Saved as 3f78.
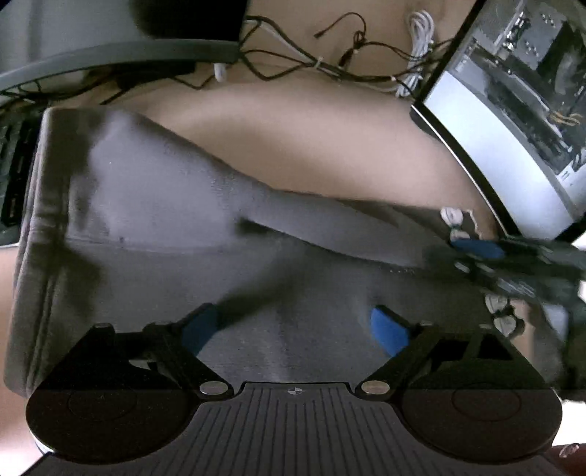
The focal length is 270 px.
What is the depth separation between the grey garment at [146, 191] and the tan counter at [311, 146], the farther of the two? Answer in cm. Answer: 13.1 cm
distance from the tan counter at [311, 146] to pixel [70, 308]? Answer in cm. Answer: 26.3 cm
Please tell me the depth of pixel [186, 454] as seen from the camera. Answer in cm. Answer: 3.8 cm
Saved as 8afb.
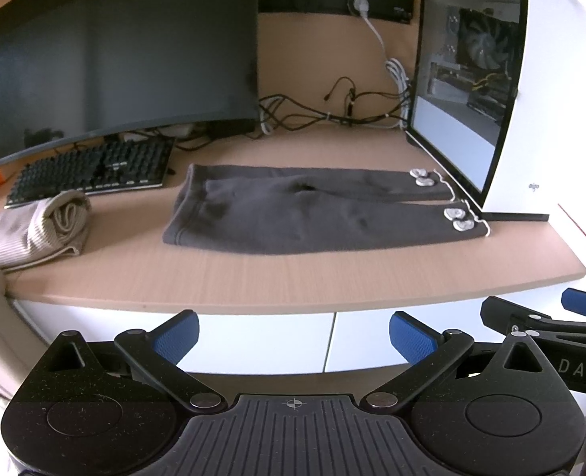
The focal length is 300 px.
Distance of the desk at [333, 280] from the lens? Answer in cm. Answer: 33.4 cm
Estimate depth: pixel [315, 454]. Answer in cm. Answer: 4.4 cm
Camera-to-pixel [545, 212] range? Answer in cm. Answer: 41.7 cm
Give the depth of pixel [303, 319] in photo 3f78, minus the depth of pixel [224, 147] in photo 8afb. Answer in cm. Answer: -45.9 cm
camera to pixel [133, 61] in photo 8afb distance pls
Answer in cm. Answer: 42.8 cm
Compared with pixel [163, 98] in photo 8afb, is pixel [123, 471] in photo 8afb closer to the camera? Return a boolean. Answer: True
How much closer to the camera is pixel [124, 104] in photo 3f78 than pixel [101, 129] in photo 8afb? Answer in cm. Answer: 25.5 cm
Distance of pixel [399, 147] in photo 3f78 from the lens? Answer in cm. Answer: 34.8 cm
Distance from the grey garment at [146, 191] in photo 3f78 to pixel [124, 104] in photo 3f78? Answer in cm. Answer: 18.3 cm
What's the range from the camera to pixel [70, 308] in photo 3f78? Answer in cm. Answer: 11.9 cm
